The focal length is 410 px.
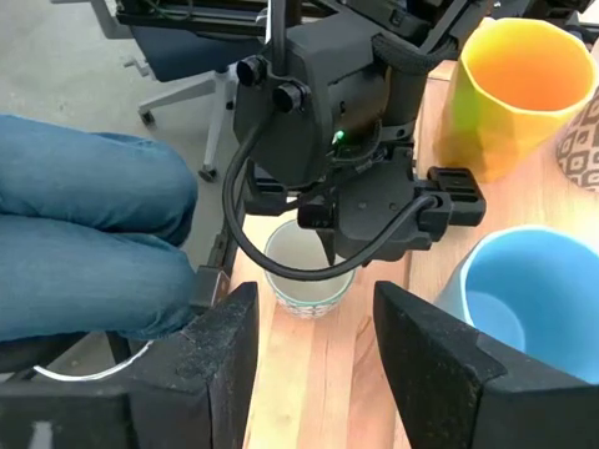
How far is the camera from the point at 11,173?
1.888 feet

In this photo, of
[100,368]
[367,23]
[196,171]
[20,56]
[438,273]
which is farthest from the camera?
[20,56]

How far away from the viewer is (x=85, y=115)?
60.20 inches

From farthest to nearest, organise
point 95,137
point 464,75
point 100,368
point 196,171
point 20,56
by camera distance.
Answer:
point 20,56, point 196,171, point 100,368, point 95,137, point 464,75

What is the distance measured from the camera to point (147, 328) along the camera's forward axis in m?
0.641

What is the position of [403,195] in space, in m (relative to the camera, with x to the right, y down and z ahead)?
(0.064, -0.018, 0.252)

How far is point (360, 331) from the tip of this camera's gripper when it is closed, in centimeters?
34.1

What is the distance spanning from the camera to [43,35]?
171.8cm

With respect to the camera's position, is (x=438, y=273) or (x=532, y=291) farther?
(x=438, y=273)

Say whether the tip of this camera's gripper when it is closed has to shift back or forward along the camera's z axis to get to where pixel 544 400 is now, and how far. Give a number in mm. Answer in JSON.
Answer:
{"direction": "back", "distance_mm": 61}

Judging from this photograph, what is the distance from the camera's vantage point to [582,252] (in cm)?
22.6

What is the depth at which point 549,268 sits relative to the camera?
24.4cm

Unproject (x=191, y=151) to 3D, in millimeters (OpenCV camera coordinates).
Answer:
(-398, -267, 1465)

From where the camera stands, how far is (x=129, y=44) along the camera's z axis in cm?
169.1

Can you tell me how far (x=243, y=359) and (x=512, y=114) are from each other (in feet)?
0.784

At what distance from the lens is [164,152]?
28.16 inches

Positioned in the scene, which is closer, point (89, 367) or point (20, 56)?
point (89, 367)

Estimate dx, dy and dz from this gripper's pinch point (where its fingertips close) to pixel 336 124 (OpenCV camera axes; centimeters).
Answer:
(1.2, -6.8, 8.6)

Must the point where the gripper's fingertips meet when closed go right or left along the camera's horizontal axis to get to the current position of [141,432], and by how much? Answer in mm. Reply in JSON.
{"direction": "left", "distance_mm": 20}

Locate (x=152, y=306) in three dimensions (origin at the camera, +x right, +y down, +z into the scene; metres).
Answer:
(-0.230, 0.128, 0.619)

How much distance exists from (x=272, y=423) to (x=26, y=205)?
497 millimetres

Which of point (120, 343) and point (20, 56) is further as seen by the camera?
point (20, 56)

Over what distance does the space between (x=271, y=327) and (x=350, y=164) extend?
24.0 centimetres

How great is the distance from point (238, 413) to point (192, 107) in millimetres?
1599

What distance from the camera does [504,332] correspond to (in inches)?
11.44

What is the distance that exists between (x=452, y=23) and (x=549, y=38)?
0.125 m

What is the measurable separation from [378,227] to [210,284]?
8.46 inches
